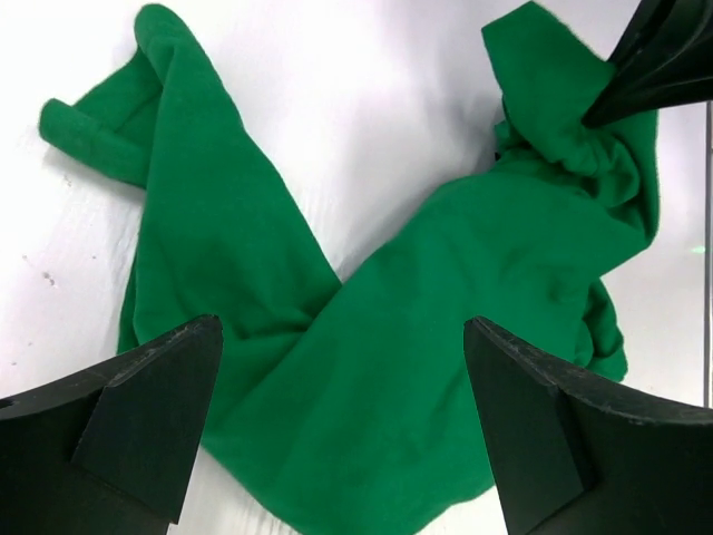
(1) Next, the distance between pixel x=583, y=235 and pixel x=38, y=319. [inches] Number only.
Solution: 11.2
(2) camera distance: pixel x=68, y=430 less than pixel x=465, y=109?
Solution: yes
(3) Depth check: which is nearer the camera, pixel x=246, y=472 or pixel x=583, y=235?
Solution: pixel x=246, y=472
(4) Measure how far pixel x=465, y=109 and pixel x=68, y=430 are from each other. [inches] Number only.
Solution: 12.0
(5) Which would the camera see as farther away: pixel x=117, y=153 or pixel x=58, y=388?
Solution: pixel x=117, y=153
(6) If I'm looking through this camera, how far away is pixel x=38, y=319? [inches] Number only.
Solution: 7.1
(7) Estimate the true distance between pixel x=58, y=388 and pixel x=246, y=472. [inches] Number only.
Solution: 4.7
